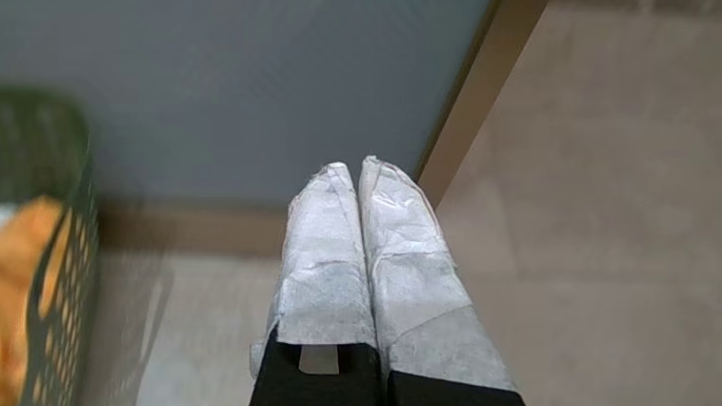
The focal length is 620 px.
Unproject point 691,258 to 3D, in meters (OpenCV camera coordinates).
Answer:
(0.491, 0.084, 0.968)

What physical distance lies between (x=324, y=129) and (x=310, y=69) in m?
0.088

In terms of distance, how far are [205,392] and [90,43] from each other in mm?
453

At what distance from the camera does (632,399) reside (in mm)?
826

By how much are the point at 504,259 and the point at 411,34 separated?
471 mm

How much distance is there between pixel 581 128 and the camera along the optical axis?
1.079 m

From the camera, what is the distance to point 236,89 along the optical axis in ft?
1.873

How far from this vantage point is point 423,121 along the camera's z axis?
629 millimetres

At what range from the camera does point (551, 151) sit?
103.8cm

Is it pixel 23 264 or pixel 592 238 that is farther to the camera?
pixel 592 238

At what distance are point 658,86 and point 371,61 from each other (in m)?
0.817

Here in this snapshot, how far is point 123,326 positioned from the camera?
78.4 cm

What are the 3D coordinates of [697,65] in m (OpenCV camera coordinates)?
(0.632, -0.260, 1.221)

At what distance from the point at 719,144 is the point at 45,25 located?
1076mm

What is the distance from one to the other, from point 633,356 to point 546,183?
28.6cm

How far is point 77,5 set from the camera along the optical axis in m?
0.473

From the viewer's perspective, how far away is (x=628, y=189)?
3.350 ft

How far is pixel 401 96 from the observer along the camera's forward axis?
1.951ft

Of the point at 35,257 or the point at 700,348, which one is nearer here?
the point at 35,257

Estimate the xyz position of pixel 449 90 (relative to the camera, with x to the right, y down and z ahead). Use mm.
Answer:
(81, -107, 593)

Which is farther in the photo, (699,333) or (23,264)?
(699,333)
